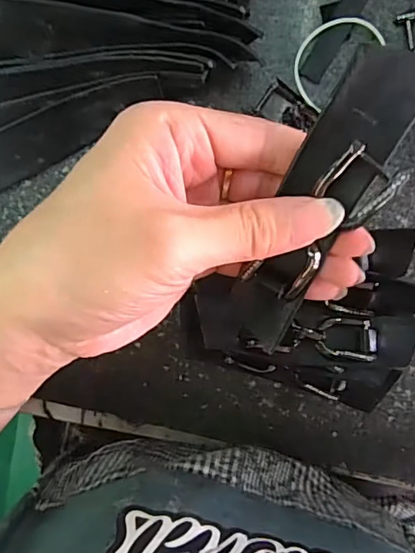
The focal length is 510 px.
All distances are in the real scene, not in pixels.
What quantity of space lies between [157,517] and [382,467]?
0.510 feet

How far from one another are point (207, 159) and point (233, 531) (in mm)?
145

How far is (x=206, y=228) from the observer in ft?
0.53

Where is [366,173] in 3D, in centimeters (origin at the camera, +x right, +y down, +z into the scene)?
(5.6, -3.5, 17.7)

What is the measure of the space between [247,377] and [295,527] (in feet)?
0.29

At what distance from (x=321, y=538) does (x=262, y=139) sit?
0.548ft

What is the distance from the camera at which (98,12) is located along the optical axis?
0.23 m

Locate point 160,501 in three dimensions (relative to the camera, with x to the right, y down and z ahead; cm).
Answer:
(-1.9, 9.4, 20.8)

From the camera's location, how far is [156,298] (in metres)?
0.17

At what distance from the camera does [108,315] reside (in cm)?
16.5

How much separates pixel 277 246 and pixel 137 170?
5.3 cm

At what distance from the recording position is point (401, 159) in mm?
264

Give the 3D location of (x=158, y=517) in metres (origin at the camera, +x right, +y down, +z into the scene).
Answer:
(-0.019, 0.096, 0.198)

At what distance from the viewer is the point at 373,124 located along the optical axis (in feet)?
0.57

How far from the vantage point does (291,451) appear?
0.956 feet

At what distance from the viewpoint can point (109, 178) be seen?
0.542 ft

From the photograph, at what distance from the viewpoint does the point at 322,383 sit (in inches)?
11.06
